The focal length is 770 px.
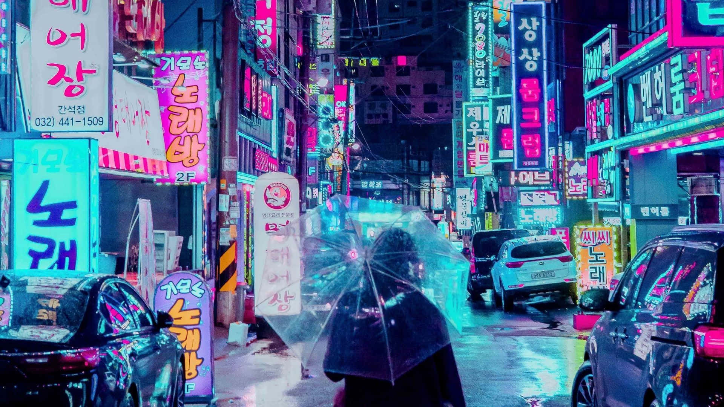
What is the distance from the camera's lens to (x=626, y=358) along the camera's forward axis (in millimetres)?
5879

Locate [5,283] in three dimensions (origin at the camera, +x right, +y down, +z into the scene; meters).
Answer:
(-2.83, 0.64, 6.11)

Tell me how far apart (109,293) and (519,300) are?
695 inches

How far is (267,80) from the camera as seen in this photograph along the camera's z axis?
25578 mm

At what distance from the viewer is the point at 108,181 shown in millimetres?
17141

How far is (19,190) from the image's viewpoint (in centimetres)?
959

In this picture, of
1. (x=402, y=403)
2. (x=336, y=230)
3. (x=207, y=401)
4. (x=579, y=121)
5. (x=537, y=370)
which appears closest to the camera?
(x=402, y=403)

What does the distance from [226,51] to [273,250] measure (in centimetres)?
1112

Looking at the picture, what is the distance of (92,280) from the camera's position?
6.49 metres

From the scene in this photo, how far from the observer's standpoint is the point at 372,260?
4469mm

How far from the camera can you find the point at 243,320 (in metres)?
16.3

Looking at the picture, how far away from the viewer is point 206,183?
653 inches

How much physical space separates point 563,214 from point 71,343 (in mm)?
26812

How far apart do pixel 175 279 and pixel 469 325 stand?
9421 mm

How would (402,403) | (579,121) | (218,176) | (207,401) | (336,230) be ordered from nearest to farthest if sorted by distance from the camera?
1. (402,403)
2. (336,230)
3. (207,401)
4. (218,176)
5. (579,121)

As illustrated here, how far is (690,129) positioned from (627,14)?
70.0ft

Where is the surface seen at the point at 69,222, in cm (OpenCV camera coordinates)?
(-361, 24, 951)

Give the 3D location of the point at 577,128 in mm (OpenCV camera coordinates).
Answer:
(9059, -3157, 32281)

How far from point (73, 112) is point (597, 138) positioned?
17932 millimetres

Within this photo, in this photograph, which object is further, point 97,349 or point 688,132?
point 688,132

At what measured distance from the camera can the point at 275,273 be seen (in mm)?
5762

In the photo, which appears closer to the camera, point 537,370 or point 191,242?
point 537,370

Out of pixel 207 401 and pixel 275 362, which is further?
pixel 275 362
